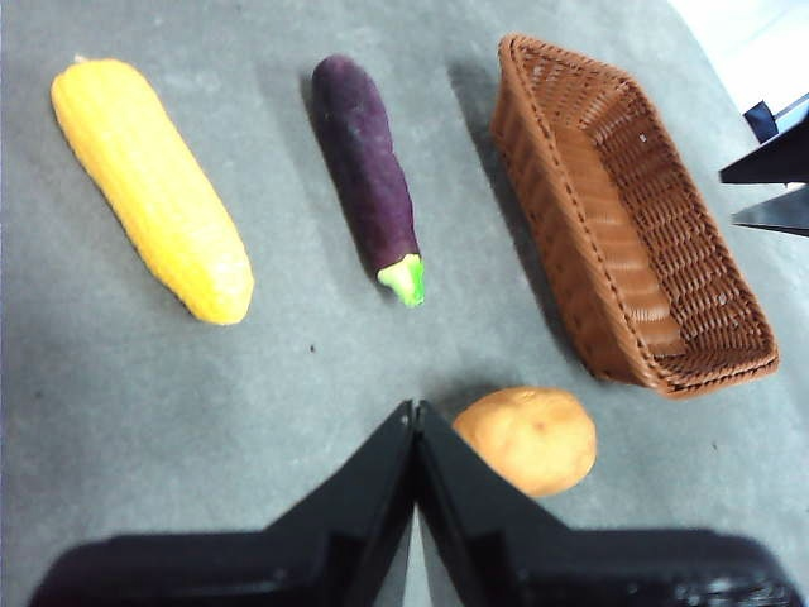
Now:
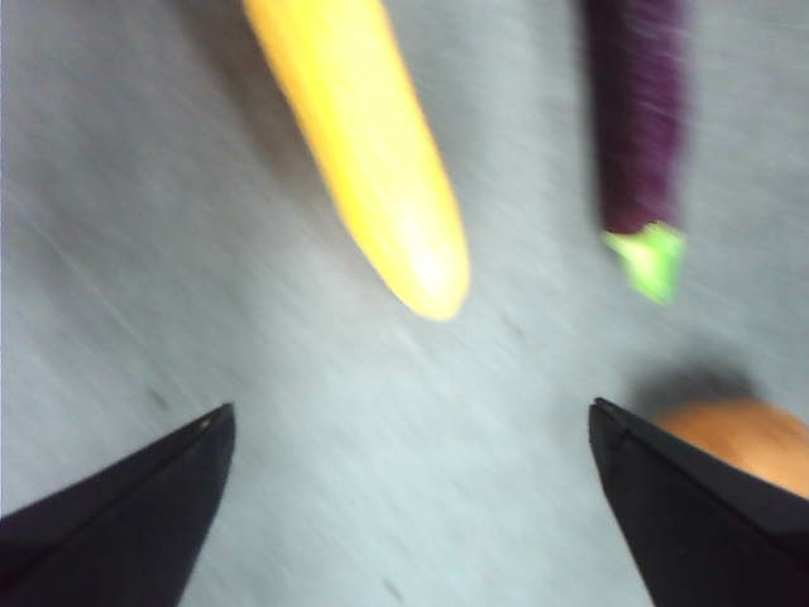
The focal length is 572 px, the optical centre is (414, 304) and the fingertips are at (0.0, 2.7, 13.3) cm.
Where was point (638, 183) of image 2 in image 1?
[386, 230]
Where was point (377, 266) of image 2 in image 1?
[174, 281]
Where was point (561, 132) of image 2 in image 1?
[325, 212]
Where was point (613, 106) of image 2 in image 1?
[355, 186]
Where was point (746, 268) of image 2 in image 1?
[486, 305]
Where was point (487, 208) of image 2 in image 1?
[278, 263]
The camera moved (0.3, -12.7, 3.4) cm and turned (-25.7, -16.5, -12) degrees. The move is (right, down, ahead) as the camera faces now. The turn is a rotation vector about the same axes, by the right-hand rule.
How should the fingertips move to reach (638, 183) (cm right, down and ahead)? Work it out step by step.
Match in image 1: (386, 230)
Lens distortion: small
Corrected for the turn = (386, 230) rotated by (25.7, 16.5, 12) degrees = (618, -63)
Disparity in y = -63 - 183 = -246 px
Pixels from centre = -63 - 304 = -367 px
Depth = (focal length * move down - pixels from centre * move ahead) / disparity = (572 * (-12.7) - (-367) * 3.4) / (-246) = (-7264.4 - (-1247.8)) / (-246) = -6016.6 / (-246) = 24.5 cm
Right of the camera = (x - centre x) * depth / focal length = (638 - 414) * 24.5 / 572 = 9.6 cm
Down from the camera = (y - centre y) * depth / focal length = (183 - 304) * 24.5 / 572 = -5.2 cm
Offset = (right, down, depth) - fingertips = (9.6, -5.2, 24.5) - (0.0, 2.7, 13.3) = (9.6, -7.9, 11.2) cm
Is that point where the fingertips would close? no
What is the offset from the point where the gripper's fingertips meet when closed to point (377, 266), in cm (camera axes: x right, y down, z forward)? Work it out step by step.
Match in image 1: (174, 281)
Lens distortion: small
Corrected for the turn = (174, 281) rotated by (25.7, 16.5, 12) degrees = (371, -25)
Disparity in y = -25 - 266 = -291 px
Pixels from centre = -25 - 304 = -329 px
Depth = (focal length * move down - pixels from centre * move ahead) / disparity = (572 * (-12.7) - (-329) * 3.4) / (-291) = (-7264.4 - (-1118.6)) / (-291) = -6145.8 / (-291) = 21.1 cm
Right of the camera = (x - centre x) * depth / focal length = (377 - 414) * 21.1 / 572 = -1.4 cm
Down from the camera = (y - centre y) * depth / focal length = (266 - 304) * 21.1 / 572 = -1.4 cm
Offset = (right, down, depth) - fingertips = (-1.4, -1.4, 21.1) - (0.0, 2.7, 13.3) = (-1.4, -4.1, 7.8) cm
Is that point where the fingertips would close? no
